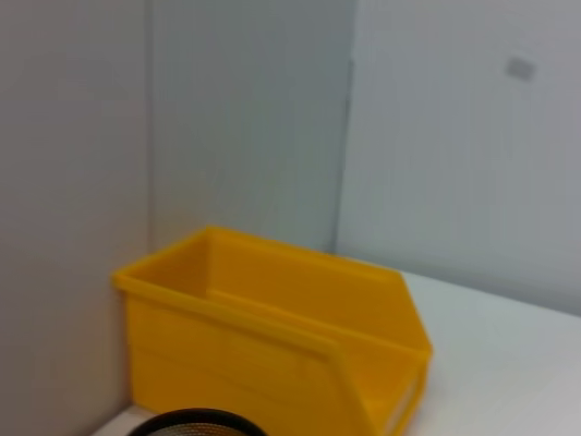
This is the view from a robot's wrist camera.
Question: Camera-to-spot at pixel <400, 7> range? A rough figure will do. Use a full sentence.
Answer: The spot at pixel <400, 7> is at a depth of 80 centimetres.

Question: Would the spot at pixel <451, 124> be more than 200 centimetres from the camera in this shot? Yes or no?
Answer: no

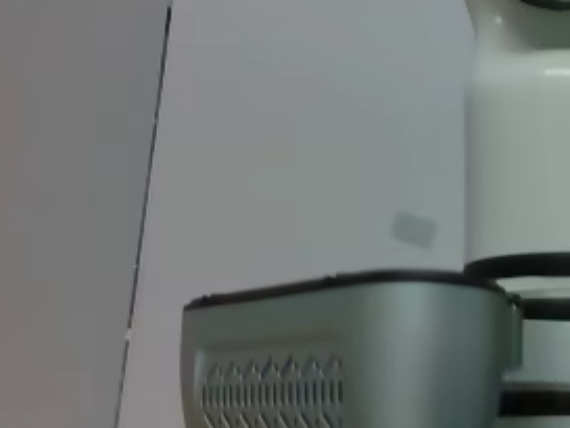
Question: Camera-to-spot at pixel <90, 180> range? A rough figure will do. Use a full sentence.
Answer: The spot at pixel <90, 180> is at a depth of 85 centimetres.

Question: Would the spot at pixel <211, 74> be more than 220 centimetres from the camera in this shot? Yes or no?
Answer: no

